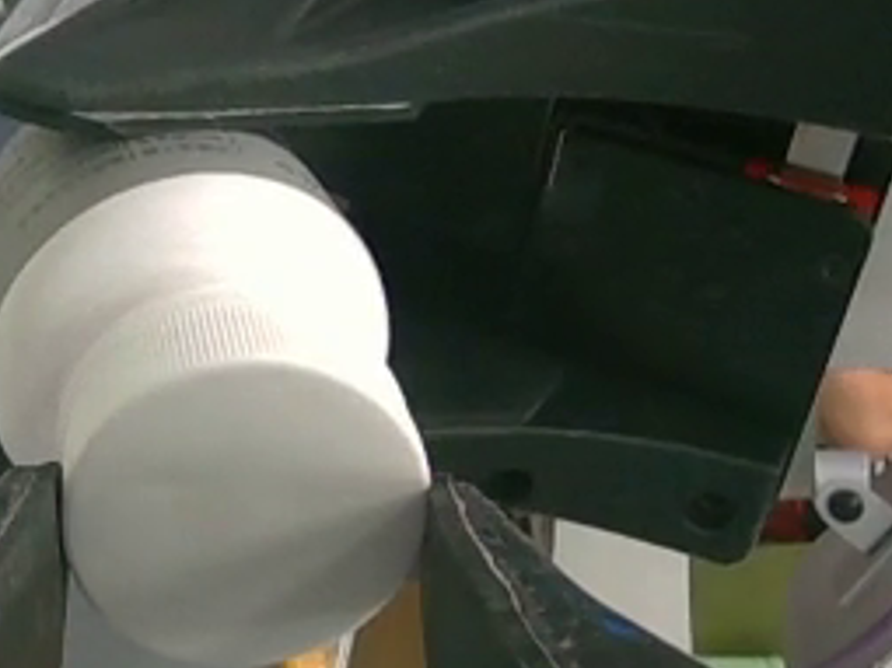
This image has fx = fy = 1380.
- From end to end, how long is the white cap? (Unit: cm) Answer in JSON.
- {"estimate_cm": 5.4}
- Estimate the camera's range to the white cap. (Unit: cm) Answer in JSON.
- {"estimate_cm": 13.6}
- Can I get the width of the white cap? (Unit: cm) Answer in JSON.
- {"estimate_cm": 3.4}
